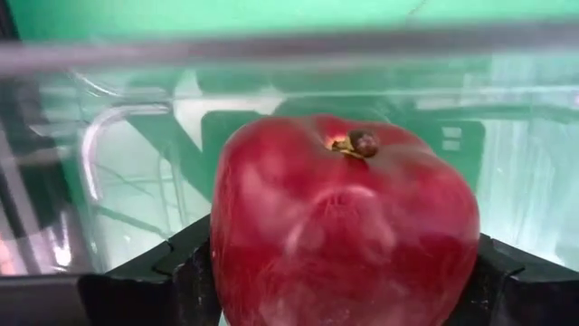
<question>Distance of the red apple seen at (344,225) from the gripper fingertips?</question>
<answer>about 5 cm</answer>
